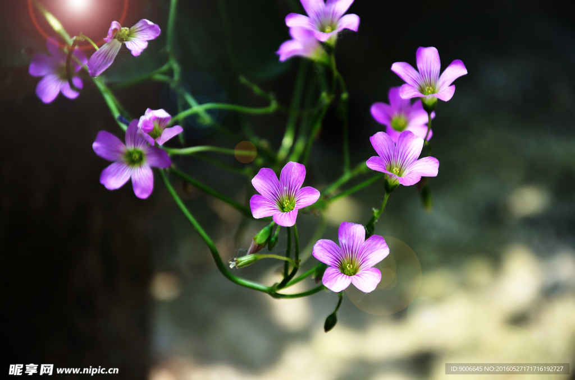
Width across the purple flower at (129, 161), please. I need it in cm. Roughly 1.7 cm
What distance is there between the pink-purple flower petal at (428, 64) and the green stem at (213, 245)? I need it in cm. Roughly 6.5 cm
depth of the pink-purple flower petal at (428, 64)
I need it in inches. Roughly 3.8 in
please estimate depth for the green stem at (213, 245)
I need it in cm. Roughly 9.9 cm
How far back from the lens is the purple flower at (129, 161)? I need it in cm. Roughly 10.2 cm
